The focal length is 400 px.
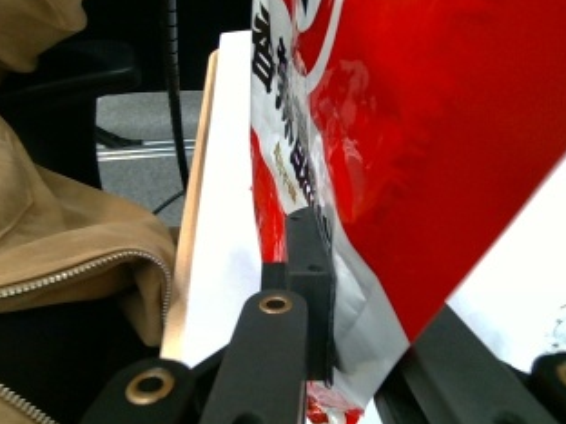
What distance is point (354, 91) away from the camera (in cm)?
6.2

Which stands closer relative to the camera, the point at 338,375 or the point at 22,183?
the point at 338,375

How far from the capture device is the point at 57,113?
370 mm

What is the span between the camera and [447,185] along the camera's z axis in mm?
48

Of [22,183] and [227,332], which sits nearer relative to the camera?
[227,332]

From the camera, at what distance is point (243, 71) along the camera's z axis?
388 mm

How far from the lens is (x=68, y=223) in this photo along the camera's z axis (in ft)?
0.920

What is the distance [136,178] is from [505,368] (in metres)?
1.346

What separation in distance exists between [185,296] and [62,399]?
76 mm

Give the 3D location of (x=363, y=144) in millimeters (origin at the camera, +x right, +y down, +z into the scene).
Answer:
(13, -11, 62)

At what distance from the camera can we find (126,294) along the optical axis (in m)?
0.245

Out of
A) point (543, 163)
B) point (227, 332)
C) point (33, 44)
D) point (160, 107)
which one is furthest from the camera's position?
point (160, 107)

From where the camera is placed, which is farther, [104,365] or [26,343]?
[104,365]

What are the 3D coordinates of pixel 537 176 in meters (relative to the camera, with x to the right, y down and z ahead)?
(0.024, -0.003, 0.037)

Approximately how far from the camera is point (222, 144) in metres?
0.314

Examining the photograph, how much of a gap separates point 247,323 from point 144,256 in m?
0.163

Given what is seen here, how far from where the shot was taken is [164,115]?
4.905 ft

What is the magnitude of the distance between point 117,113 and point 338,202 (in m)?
1.641

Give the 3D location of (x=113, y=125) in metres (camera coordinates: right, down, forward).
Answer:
(-0.630, -0.321, 1.471)

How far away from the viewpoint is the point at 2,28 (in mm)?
289

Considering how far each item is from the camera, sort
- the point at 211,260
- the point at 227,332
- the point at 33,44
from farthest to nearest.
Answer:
the point at 33,44 > the point at 211,260 > the point at 227,332

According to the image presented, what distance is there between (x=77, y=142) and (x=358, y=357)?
1.344 feet
